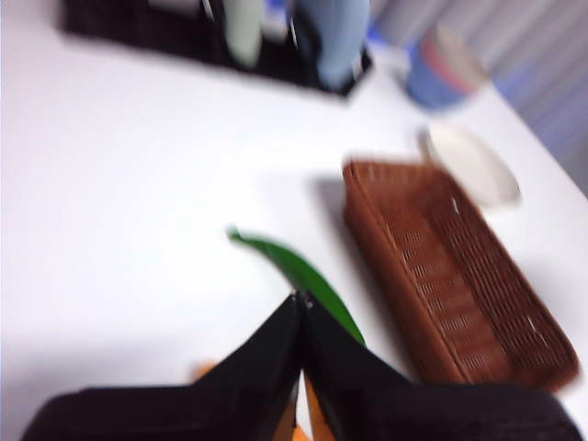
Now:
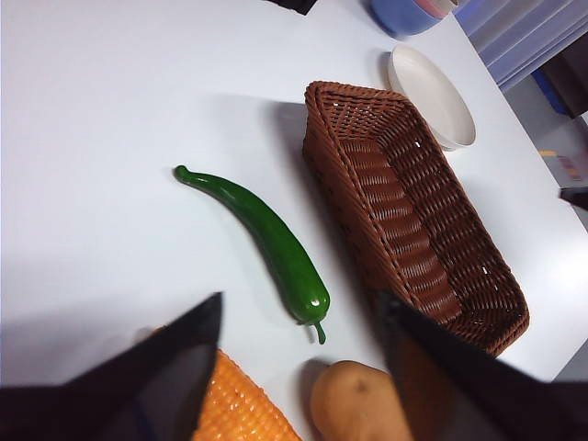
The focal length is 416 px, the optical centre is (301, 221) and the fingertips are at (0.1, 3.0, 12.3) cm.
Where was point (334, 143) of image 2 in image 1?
[371, 209]
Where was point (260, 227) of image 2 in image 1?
[302, 282]
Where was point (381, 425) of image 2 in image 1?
out of view
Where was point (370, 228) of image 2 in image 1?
[406, 283]
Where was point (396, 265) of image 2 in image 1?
[433, 318]
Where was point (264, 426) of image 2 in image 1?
out of view
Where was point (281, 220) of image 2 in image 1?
[323, 276]
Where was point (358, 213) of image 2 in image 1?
[395, 271]
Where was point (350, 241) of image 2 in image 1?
[389, 296]
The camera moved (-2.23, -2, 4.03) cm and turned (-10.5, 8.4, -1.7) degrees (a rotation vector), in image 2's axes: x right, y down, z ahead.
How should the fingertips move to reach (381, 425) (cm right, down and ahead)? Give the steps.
In image 1: out of view, so can't triangulate
Depth by eye ~ 26.6 cm
Right of the camera = (x - centre x) * depth / focal length = (381 - 301) * 26.6 / 416 = 5.1 cm
Down from the camera = (y - centre y) * depth / focal length = (425 - 221) * 26.6 / 416 = 13.0 cm
From the fingertips = (right, down, depth) - fingertips = (5.1, 13.0, 26.6) - (0.1, 3.0, 12.3) = (5.0, 10.0, 14.3) cm
Would the fingertips close on that exact spot? no
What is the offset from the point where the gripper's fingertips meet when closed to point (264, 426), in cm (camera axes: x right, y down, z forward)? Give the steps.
In image 1: out of view, so can't triangulate
Depth by eye ~ 23.1 cm
Right of the camera = (x - centre x) * depth / focal length = (264 - 301) * 23.1 / 416 = -2.1 cm
Down from the camera = (y - centre y) * depth / focal length = (426 - 221) * 23.1 / 416 = 11.4 cm
From the fingertips = (right, down, depth) - fingertips = (-2.1, 11.4, 23.1) - (0.1, 3.0, 12.3) = (-2.2, 8.4, 10.8) cm
Would the fingertips close on that exact spot? no
